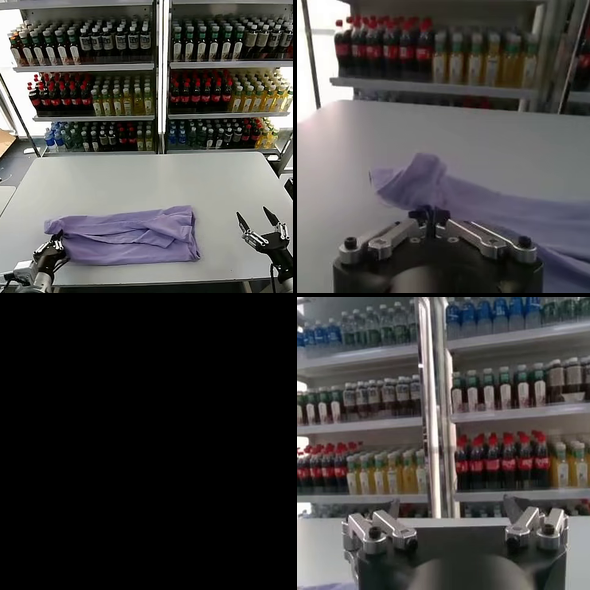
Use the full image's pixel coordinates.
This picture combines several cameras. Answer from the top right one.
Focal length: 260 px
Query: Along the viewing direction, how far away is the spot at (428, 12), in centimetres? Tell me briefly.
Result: In camera coordinates, the spot at (428, 12) has a depth of 130.8 centimetres.
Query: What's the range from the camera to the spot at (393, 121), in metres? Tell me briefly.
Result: Measured from the camera, the spot at (393, 121) is 0.534 metres away.
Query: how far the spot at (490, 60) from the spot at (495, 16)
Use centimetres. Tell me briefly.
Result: The distance from the spot at (490, 60) to the spot at (495, 16) is 37.0 centimetres.
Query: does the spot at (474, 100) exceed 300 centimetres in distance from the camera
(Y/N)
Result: N
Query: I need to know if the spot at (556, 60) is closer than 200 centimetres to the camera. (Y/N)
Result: Y
